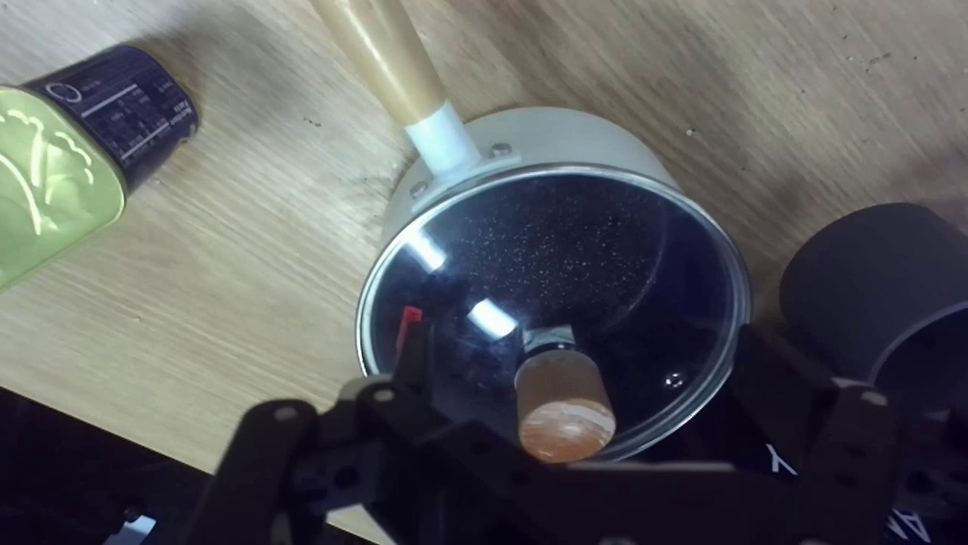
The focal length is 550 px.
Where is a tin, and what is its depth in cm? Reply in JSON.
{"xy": [91, 152], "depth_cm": 18.9}
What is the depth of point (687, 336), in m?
0.254
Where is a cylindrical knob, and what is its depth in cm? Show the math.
Location: (561, 390)
Opposite edges: (518, 421), (605, 390)
Span in pixels = √((605 − 518)² + (421 − 390)²) = 92 px
Real span ≈ 3.6 cm
Distance from the camera = focal length × real span / span in pixels = 550 × 3.6 / 92 = 21.5 cm
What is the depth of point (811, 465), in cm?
8.8
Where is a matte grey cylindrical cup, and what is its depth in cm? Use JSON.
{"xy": [862, 280], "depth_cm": 27.8}
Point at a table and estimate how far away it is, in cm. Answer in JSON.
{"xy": [227, 303], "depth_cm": 32.8}
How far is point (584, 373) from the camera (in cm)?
22.1
